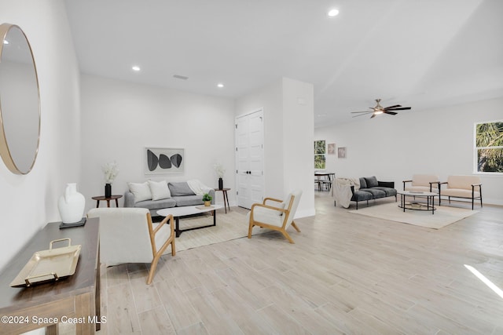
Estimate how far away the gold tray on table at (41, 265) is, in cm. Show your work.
Edges: (11, 282), (76, 267)
Real span ≈ 28.0 cm
Span in pixels = √((76 - 11)² + (282 - 267)²) = 67 px
Focal length ≈ 230 px
Distance from the camera = focal length × real span / span in pixels = 230 × 28.0 / 67 = 96.1 cm
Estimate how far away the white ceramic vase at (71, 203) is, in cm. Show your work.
Edges: (71, 183), (71, 223)
Real span ≈ 30.9 cm
Span in pixels = 223 - 183 = 40 px
Distance from the camera = focal length × real span / span in pixels = 230 × 30.9 / 40 = 177.7 cm
